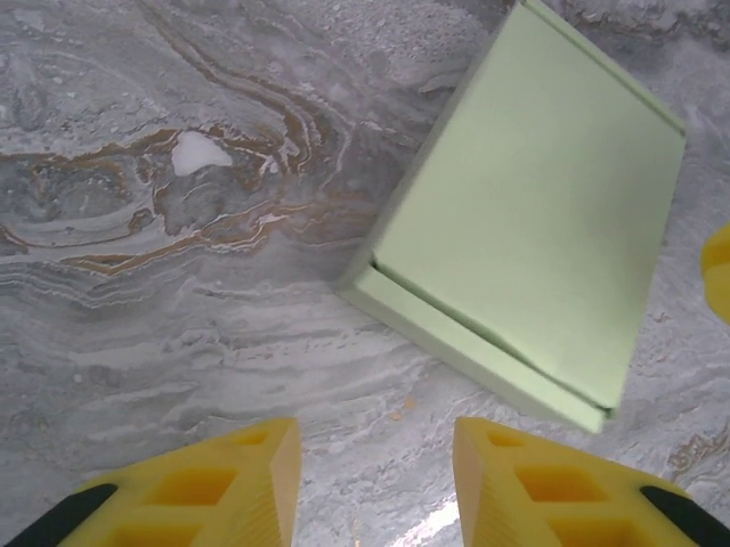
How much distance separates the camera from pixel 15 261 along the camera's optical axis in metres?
0.144

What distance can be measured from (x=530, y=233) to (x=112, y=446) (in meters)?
0.159

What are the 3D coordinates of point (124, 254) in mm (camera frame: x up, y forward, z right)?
(7, 156, -86)

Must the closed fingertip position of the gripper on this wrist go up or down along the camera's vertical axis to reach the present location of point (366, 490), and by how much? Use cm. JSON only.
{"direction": "down", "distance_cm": 4.5}

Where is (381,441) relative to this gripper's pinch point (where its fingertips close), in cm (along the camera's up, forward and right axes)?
(-2.9, 7.7, 0.3)

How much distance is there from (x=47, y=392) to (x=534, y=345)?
0.158 meters

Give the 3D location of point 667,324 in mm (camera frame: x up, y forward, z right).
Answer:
(-26, 234, 157)

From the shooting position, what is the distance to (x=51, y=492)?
0.133m

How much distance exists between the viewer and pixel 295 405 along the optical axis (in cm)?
16.3

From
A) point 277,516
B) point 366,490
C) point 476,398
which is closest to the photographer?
point 277,516

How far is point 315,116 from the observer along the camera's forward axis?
0.194 metres

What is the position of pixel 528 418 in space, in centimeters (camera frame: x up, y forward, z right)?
(-6.3, 19.3, 6.8)

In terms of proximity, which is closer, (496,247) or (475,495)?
(475,495)

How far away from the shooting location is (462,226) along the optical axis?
0.507 ft

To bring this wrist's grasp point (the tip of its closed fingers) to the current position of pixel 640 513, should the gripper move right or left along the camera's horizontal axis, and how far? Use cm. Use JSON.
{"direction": "right", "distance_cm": 3.3}

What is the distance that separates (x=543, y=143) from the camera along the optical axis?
6.90 inches

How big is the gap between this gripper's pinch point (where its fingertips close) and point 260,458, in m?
0.029

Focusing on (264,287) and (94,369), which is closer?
(94,369)

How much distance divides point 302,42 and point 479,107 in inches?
3.48

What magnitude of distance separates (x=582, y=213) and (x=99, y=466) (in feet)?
0.625

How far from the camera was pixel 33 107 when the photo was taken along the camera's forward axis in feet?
0.515

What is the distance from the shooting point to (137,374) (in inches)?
5.84

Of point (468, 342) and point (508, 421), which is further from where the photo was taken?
point (508, 421)

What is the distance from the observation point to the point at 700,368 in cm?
23.5

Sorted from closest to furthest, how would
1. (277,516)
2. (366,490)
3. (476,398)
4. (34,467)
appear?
(277,516) → (34,467) → (366,490) → (476,398)

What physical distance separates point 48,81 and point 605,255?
0.217 meters

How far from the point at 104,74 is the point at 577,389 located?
20.8 centimetres
